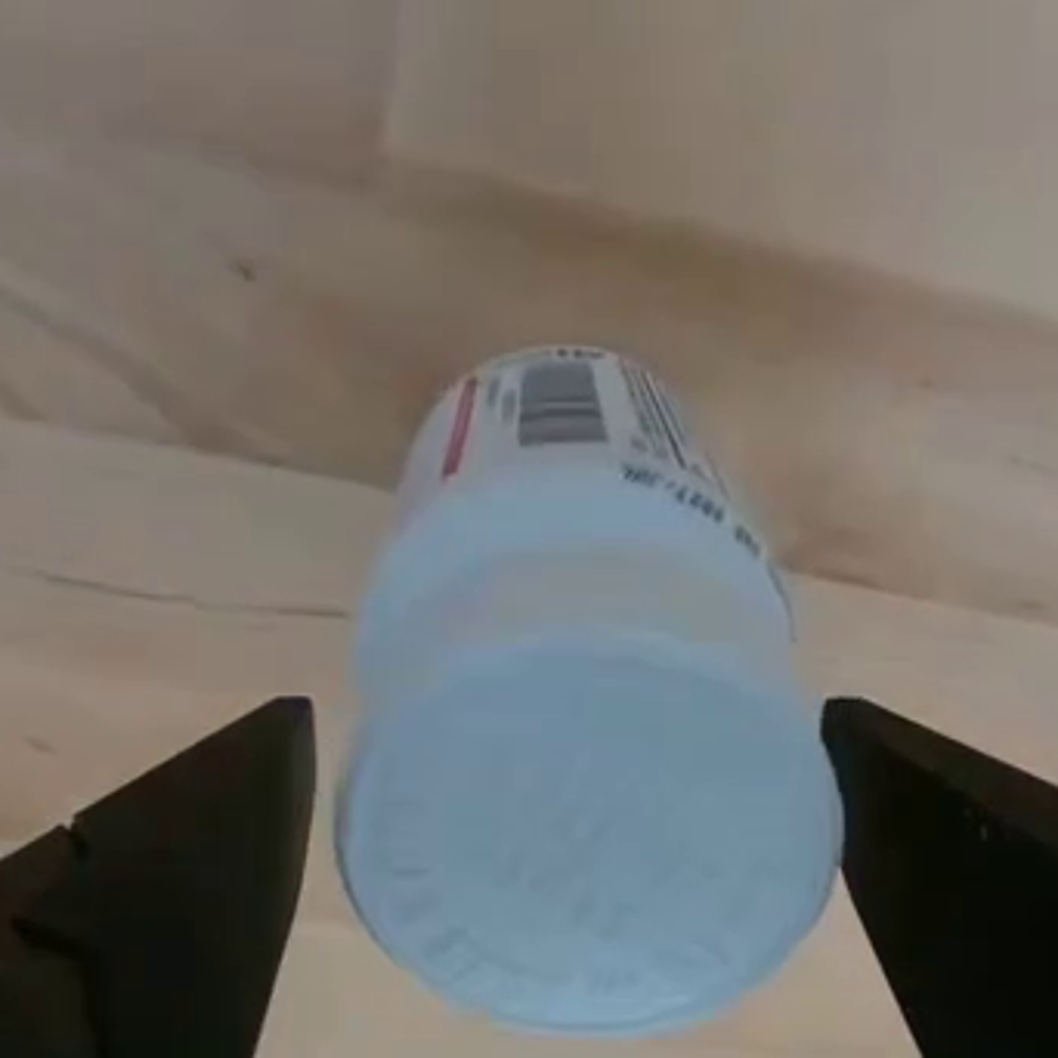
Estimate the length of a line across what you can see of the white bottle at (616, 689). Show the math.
True size ≈ 3.8 cm
Edges: (360, 689), (799, 689)
Apparent size = 799 - 360 = 439 px
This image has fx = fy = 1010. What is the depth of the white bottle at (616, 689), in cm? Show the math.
Depth = focal length * true size / apparent size = 1010 * 3.8 / 439 = 8.7 cm
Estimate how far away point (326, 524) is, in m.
0.174
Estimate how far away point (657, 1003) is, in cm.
8.9
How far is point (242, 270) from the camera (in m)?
0.157
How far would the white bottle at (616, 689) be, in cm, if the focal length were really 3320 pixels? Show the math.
Depth = focal length * true size / apparent size = 3320 * 3.8 / 439 = 28.7 cm
